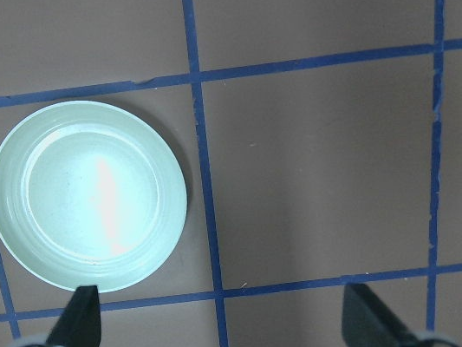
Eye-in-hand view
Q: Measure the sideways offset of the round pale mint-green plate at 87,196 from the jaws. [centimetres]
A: 12.6 cm left or so.
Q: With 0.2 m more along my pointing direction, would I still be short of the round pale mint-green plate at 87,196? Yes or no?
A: yes
